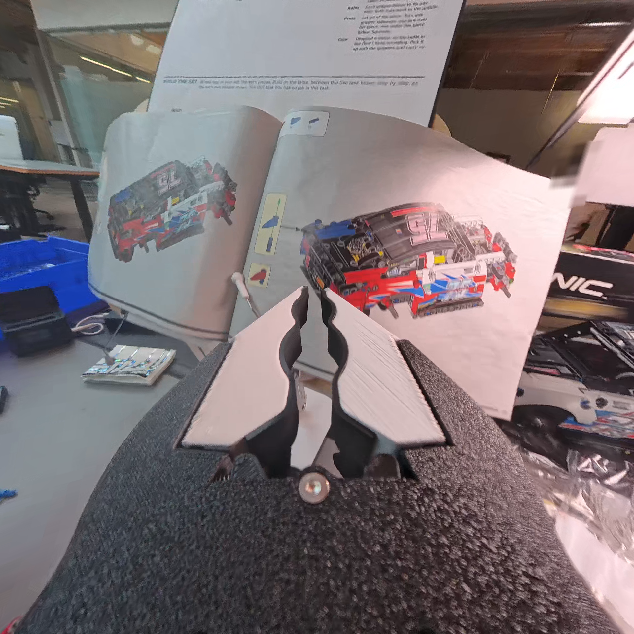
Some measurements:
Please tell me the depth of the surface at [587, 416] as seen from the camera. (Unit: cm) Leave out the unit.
29.5
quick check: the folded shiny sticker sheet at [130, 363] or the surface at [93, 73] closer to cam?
folded shiny sticker sheet at [130, 363]
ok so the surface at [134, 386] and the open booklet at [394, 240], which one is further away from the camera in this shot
surface at [134, 386]
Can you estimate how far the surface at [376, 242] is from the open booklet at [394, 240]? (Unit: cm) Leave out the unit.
1.3
